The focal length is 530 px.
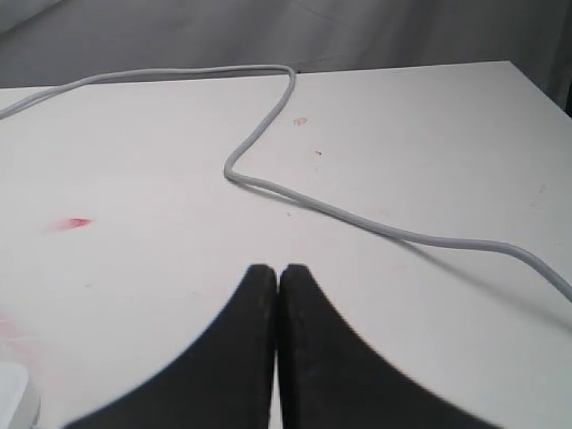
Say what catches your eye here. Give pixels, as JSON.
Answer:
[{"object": "cord", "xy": [378, 227]}]

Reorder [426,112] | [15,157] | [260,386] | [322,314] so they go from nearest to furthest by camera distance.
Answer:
[260,386]
[322,314]
[15,157]
[426,112]

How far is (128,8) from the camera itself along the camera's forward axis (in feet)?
2.785

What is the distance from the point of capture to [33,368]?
326 mm

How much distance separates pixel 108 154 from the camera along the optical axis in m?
0.523

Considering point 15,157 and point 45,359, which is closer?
point 45,359

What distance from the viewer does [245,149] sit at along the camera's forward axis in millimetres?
520

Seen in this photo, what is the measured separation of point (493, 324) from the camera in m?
0.344

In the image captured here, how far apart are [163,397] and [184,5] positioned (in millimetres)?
893

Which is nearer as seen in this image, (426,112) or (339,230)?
(339,230)

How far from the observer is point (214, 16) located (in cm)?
88.4

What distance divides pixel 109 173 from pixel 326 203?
20.9 centimetres

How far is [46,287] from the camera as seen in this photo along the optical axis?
379 mm

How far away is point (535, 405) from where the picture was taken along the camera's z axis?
301mm

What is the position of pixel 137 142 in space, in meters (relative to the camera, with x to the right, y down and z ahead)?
(-0.153, -0.074, 0.539)

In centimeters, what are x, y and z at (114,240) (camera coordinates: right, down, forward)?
(-13.5, 2.1, 41.7)

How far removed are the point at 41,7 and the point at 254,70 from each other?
14.26 inches

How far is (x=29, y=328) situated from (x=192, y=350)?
31.5cm
